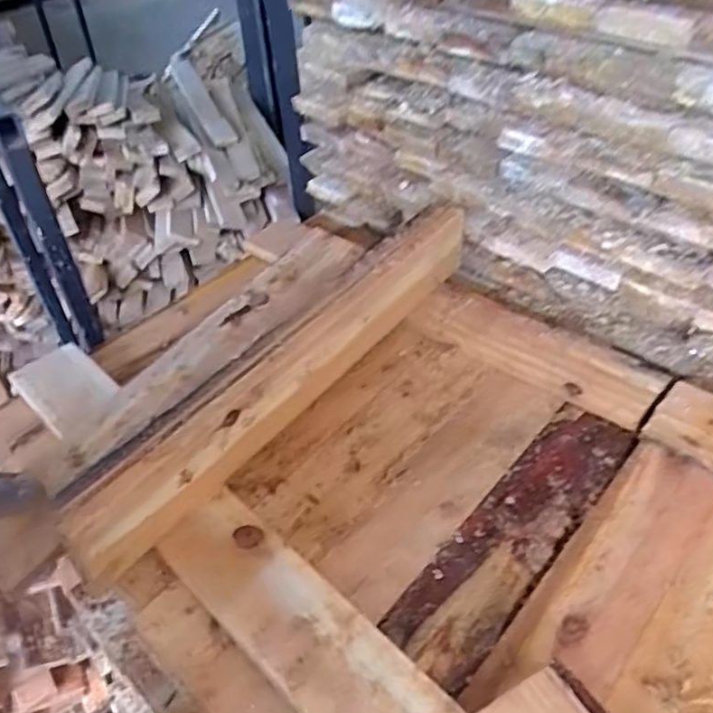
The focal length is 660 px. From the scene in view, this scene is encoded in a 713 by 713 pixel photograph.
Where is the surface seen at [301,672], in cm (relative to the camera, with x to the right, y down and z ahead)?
(-3.6, 20.6, 41.9)

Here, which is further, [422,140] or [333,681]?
[422,140]

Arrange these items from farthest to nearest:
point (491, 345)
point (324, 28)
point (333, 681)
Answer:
point (324, 28) > point (491, 345) > point (333, 681)

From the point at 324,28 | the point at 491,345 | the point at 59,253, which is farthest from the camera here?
the point at 59,253

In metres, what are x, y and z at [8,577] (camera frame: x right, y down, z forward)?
(-0.255, 0.162, 0.465)

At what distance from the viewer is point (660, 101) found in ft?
1.74

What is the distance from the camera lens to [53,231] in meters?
0.89

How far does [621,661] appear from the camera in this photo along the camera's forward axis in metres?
0.44

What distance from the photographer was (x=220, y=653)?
45.2 centimetres

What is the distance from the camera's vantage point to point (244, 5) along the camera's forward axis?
1.75 meters

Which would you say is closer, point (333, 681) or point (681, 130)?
point (333, 681)

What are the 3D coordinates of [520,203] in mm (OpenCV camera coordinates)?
(164, -153, 675)

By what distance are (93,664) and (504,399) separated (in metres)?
1.04

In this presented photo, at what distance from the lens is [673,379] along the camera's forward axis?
1.989 feet

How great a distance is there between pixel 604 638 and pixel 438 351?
31.1cm

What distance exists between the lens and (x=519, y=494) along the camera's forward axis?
21.36 inches

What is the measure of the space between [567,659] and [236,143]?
50.99 inches

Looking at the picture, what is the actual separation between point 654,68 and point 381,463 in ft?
1.24

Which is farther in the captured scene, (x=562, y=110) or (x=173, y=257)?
(x=173, y=257)

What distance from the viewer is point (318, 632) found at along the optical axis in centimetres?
44.0

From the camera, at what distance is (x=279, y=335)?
0.57 metres

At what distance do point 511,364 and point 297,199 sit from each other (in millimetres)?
895

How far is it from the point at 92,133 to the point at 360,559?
1.21 m
